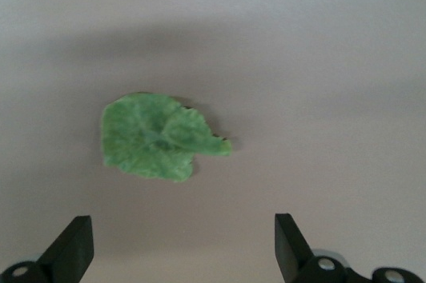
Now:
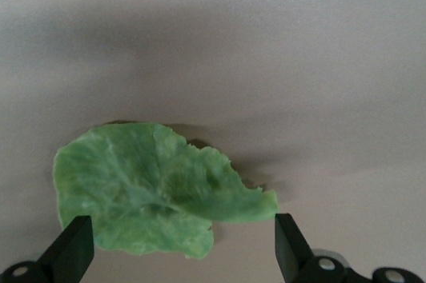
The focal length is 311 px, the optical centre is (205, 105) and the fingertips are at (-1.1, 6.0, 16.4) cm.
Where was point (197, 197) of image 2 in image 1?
[183, 137]
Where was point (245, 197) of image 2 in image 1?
[211, 141]
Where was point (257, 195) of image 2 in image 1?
[218, 141]
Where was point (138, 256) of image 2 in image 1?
[144, 179]
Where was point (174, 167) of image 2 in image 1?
[172, 119]
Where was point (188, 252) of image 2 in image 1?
[176, 177]
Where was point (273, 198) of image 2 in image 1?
[228, 144]
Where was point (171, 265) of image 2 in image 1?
[165, 188]
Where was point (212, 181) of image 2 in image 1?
[193, 129]
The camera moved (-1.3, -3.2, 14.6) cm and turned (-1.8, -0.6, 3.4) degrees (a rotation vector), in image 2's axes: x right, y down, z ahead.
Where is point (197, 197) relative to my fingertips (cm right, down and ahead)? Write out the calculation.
Match in image 1: (183, 137)
Lens distortion: small
With the camera's turn undone = (183, 137) rotated by (1.8, 0.6, -3.4) degrees = (188, 128)
Shift in y = 128 - 197 = -69 px
Pixels from centre = 128 - 105 = 23 px
Depth = (focal length · move down - pixels from centre · move ahead) / shift = (311 · (-3.2) - 23 · 14.6) / (-69) = (-995.2 - 335.8) / (-69) = -1331 / (-69) = 19.3 cm
Right of the camera = (x - centre x) · depth / focal length = (197 - 205) · 19.3 / 311 = -0.5 cm
Down from the camera = (y - centre y) · depth / focal length = (197 - 105) · 19.3 / 311 = 5.7 cm
From the fingertips = (right, down, depth) - fingertips = (-0.5, 5.7, 19.3) - (-1.1, 6.0, 16.4) = (0.6, -0.3, 2.9) cm
Would the fingertips close on that exact spot? no
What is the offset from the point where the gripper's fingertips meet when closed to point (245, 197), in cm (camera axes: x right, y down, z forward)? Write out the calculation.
Match in image 1: (211, 141)
Lens distortion: small
With the camera's turn undone = (211, 141) rotated by (1.8, 0.6, -3.4) degrees = (216, 131)
Shift in y = 131 - 197 = -66 px
Pixels from centre = 131 - 105 = 26 px
Depth = (focal length · move down - pixels from centre · move ahead) / shift = (311 · (-3.2) - 26 · 14.6) / (-66) = (-995.2 - 379.6) / (-66) = -1374.8 / (-66) = 20.8 cm
Right of the camera = (x - centre x) · depth / focal length = (245 - 205) · 20.8 / 311 = 2.7 cm
Down from the camera = (y - centre y) · depth / focal length = (197 - 105) · 20.8 / 311 = 6.2 cm
From the fingertips = (right, down, depth) - fingertips = (2.7, 6.2, 20.8) - (-1.1, 6.0, 16.4) = (3.8, 0.2, 4.4) cm
Would the fingertips close on that exact spot? no
